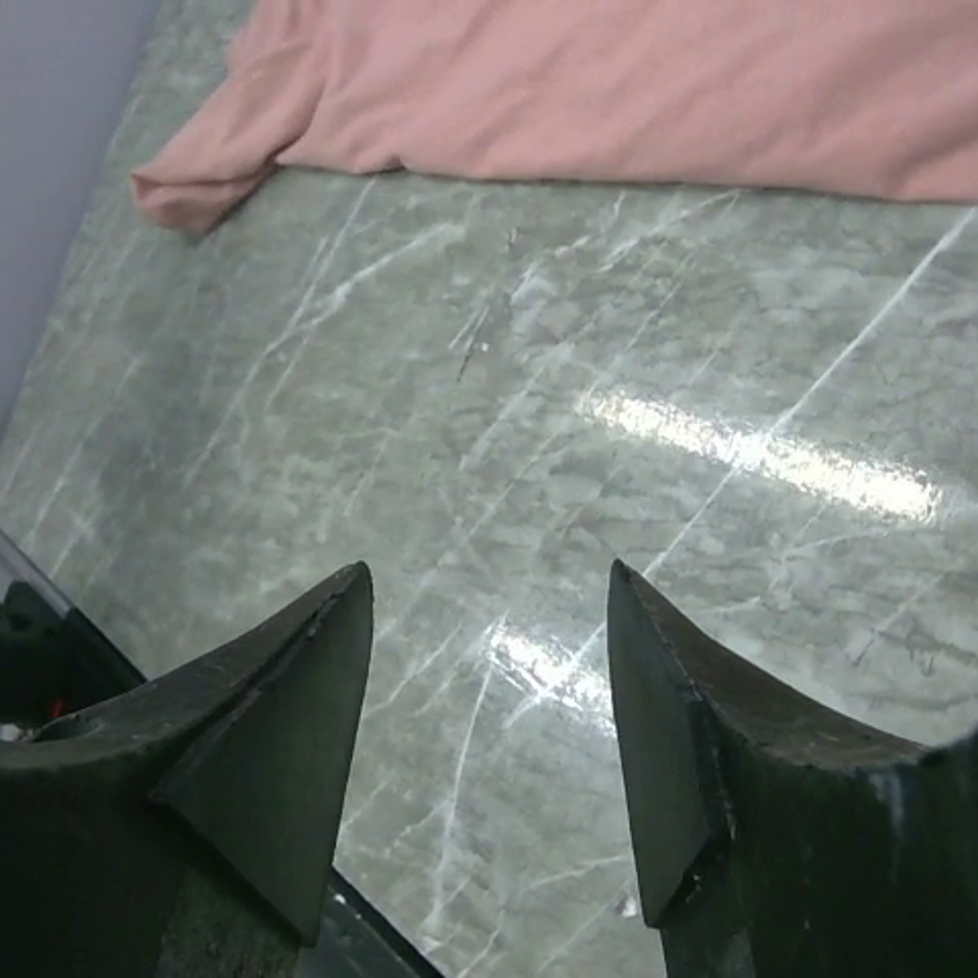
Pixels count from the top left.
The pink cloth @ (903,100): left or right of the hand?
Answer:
right
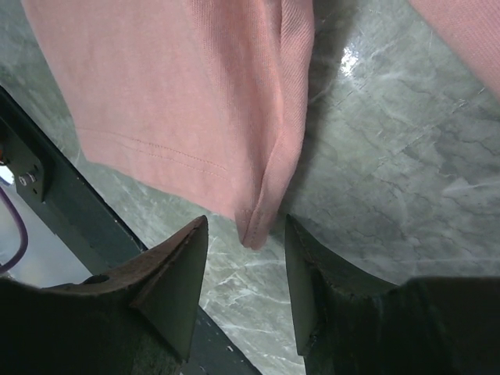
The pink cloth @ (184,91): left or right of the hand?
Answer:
left
